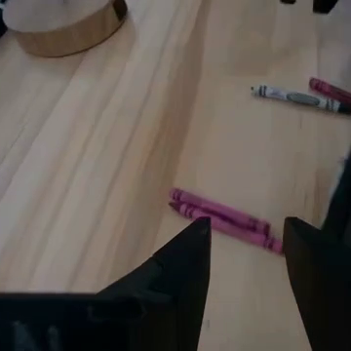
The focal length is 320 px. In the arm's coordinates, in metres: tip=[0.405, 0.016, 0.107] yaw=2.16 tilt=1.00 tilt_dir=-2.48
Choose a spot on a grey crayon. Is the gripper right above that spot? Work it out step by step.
Grey crayon: pixel (292, 95)
Spot straight below the gripper: (256, 312)
Gap right in the picture ≈ 0.045 m
Gap up in the picture ≈ 0.177 m
Picture right, in the arm's axes = (cos(yaw), sin(yaw)) = (cos(2.16), sin(2.16)) = (-0.556, 0.831)
Picture up, in the arm's axes = (-sin(yaw), cos(yaw)) = (-0.831, -0.556)
Move = gap right × picture right + gap up × picture up = 0.045 × (-0.556, 0.831) + 0.177 × (-0.831, -0.556) = (-0.172, -0.061) m
New position = tip + move = (0.405, 0.016) + (-0.172, -0.061) = (0.233, -0.045) m
Distance to move = √((-0.172)² + (-0.061)²) = 0.182 m
Lined up (within 0.02 m)? 0.182 ≥ 0.02, so no
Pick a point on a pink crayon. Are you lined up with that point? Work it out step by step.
Pink crayon: pixel (337, 95)
Spot straight below the gripper: (256, 312)
Gap right in the picture ≈ 0.083 m
Gap up in the picture ≈ 0.173 m
Picture right, in the arm's axes = (cos(yaw), sin(yaw)) = (cos(2.16), sin(2.16)) = (-0.556, 0.831)
Picture up, in the arm's axes = (-sin(yaw), cos(yaw)) = (-0.831, -0.556)
Move = gap right × picture right + gap up × picture up = 0.083 × (-0.556, 0.831) + 0.173 × (-0.831, -0.556) = (-0.190, -0.027) m
New position = tip + move = (0.405, 0.016) + (-0.190, -0.027) = (0.215, -0.011) m
Distance to move = √((-0.190)² + (-0.027)²) = 0.192 m
Lined up (within 0.02 m)? 0.192 ≥ 0.02, so no
